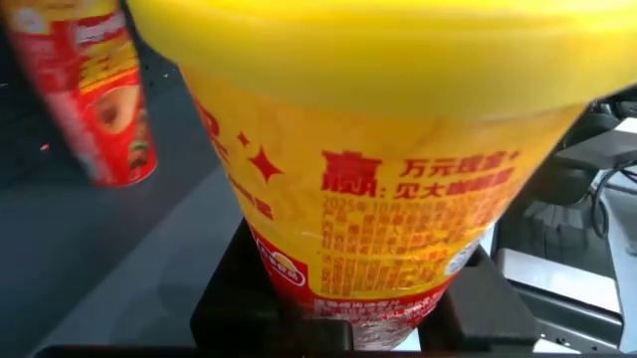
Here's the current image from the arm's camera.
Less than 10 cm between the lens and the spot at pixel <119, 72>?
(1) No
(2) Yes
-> 1
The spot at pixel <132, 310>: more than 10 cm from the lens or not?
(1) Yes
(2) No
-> 1
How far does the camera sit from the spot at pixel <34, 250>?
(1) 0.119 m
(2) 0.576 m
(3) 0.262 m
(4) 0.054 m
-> 3
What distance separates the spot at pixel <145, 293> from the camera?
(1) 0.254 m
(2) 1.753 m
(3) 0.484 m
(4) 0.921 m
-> 1
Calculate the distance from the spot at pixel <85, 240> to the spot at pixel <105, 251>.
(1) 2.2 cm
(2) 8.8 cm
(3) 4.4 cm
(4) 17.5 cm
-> 1
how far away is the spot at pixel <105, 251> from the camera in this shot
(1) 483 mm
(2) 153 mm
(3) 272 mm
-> 3
